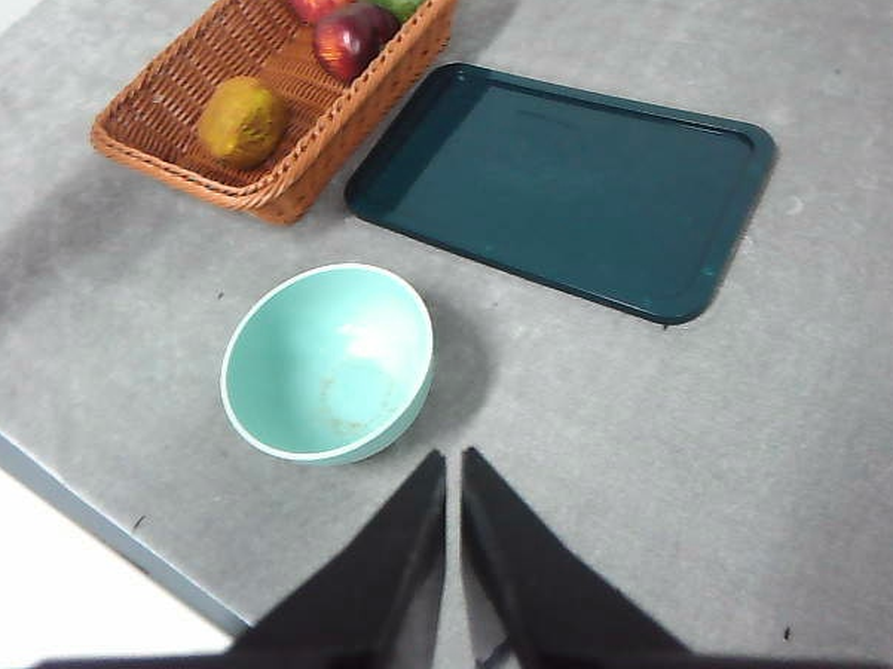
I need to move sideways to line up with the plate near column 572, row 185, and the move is 8 cm right.
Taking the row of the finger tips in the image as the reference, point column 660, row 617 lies below it.
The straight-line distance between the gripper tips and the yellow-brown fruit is 42 cm.
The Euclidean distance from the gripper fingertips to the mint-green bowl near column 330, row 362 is 31 cm.
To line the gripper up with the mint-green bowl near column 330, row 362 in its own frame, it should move 8 cm left and 11 cm down.
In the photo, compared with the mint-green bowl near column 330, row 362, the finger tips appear lower.
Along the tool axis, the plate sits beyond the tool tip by 35 cm.
